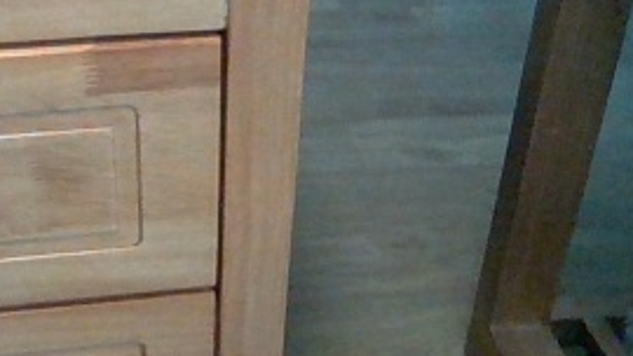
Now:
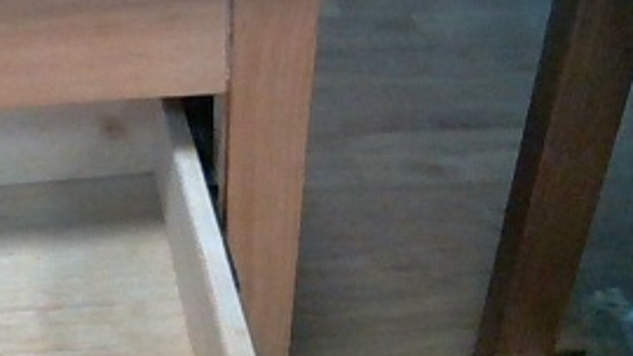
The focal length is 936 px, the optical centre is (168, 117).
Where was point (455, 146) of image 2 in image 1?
[453, 130]
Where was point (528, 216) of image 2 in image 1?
[523, 181]
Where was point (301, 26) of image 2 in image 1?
out of view
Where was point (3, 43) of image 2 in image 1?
out of view
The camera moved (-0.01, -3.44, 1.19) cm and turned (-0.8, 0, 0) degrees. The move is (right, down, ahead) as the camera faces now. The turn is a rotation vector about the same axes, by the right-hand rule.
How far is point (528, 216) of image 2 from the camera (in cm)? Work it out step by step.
Match in image 1: (523, 181)
Lens distortion: small
Without the rotation = (523, 181) rotated by (0.8, 0, 0) degrees = (523, 168)
Shift in y = 168 - 216 = -48 px
Pixels from centre = 168 - 117 = 51 px
Depth = (focal length * move down - pixels from centre * move ahead) / shift = (936 * (-3.44) - 51 * 1.19) / (-48) = (-3219.84 - 60.69) / (-48) = -3280.53 / (-48) = 68.3 cm
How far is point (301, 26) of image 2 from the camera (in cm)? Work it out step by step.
Match in image 1: out of view, so can't triangulate
Estimated depth ~ 38.9 cm
